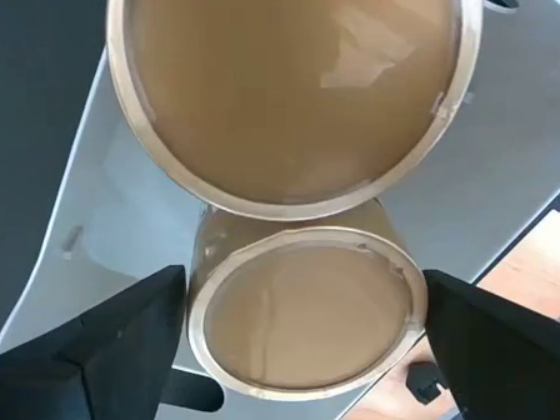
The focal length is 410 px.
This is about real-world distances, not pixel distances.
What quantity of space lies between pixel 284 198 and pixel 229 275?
0.90 inches

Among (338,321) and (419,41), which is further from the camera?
(338,321)

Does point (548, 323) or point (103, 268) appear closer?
point (548, 323)

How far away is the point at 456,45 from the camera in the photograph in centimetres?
7.6

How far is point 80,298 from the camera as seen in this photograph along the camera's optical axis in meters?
0.22

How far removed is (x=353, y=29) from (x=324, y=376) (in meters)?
0.08

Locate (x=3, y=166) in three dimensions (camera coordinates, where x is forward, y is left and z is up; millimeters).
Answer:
(184, 130, 20)

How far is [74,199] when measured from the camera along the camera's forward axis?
0.637 ft

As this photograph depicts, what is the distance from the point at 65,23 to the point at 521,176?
0.581 ft

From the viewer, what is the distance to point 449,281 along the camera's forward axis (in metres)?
0.10

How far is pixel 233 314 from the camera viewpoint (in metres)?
0.10

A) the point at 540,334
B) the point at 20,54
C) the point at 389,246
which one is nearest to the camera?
the point at 540,334

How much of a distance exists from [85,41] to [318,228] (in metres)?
0.14

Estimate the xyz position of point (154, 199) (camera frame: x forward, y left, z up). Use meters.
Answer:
(0.199, 0.063, 0.005)

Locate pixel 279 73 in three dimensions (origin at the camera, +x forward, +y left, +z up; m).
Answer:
(0.075, 0.000, 0.025)

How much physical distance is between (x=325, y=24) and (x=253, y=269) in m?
0.05

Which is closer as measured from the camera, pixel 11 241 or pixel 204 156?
pixel 204 156

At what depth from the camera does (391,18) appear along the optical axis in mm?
73

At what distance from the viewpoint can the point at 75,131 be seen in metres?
0.18

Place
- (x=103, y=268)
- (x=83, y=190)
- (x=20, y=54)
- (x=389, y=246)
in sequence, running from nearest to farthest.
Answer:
(x=389, y=246), (x=20, y=54), (x=83, y=190), (x=103, y=268)

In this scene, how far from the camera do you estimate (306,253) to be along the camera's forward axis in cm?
9.2

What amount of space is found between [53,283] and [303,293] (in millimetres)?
179

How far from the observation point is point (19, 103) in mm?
170
